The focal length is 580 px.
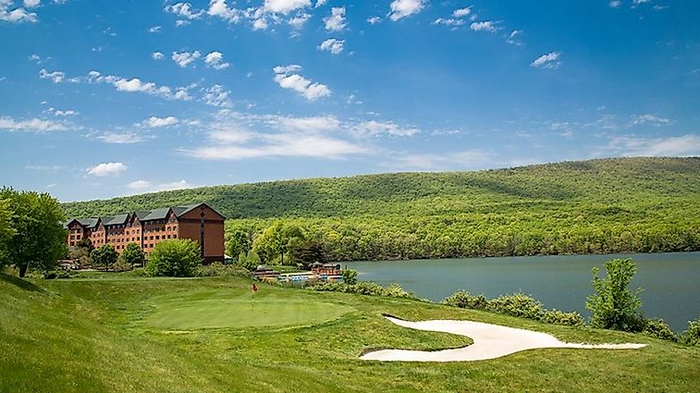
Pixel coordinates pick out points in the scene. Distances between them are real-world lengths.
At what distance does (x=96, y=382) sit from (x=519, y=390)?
41.3 ft

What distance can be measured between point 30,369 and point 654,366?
19.6 meters

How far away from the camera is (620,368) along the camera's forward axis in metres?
20.8

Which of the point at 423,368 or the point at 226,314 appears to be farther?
the point at 226,314

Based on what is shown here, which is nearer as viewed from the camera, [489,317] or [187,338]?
[187,338]

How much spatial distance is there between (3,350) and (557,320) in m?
31.2

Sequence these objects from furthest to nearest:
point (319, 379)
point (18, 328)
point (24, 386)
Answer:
point (319, 379), point (18, 328), point (24, 386)

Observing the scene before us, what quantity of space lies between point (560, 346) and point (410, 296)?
2192cm

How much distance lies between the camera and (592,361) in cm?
2216

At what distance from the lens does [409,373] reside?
20.2 metres

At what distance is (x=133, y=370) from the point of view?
13.1 m

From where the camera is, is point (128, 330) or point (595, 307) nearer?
point (128, 330)

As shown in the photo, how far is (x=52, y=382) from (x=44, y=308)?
13.7 m

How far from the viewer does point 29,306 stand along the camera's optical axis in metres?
21.3

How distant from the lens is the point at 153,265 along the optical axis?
61763 millimetres

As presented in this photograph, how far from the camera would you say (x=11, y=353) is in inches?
455

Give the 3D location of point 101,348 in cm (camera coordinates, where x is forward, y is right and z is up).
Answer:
(1454, -625, -381)

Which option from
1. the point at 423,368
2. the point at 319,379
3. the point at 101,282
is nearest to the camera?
the point at 319,379

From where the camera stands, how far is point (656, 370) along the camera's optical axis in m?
20.4

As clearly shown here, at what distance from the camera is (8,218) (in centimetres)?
3546

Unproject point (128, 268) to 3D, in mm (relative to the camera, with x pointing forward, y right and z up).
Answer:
(78562, -30154, -9813)

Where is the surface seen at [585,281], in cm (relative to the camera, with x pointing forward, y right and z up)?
(6821, 2722, -984)

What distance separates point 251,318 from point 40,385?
2077 cm
